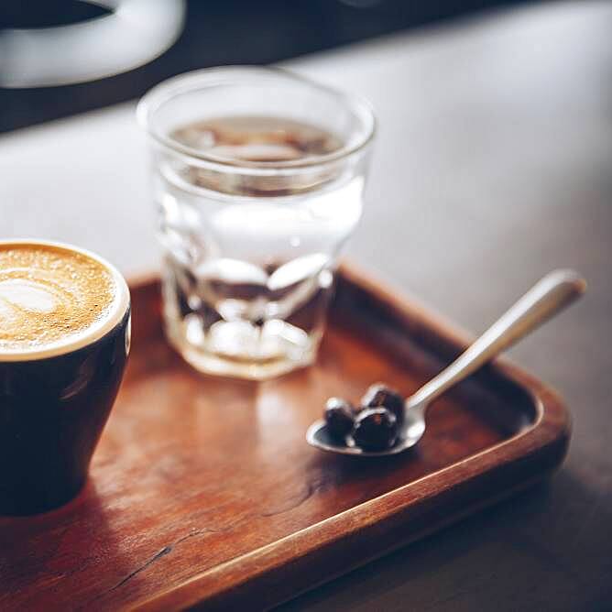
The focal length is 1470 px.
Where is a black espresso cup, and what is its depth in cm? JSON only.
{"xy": [1, 400], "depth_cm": 38.6}
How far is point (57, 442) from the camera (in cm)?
40.1
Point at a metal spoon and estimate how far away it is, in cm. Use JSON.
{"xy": [468, 361], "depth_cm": 46.3}
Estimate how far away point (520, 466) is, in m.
0.425
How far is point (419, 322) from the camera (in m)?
0.489
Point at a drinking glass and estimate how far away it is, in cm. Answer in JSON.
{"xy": [253, 218], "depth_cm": 46.6}
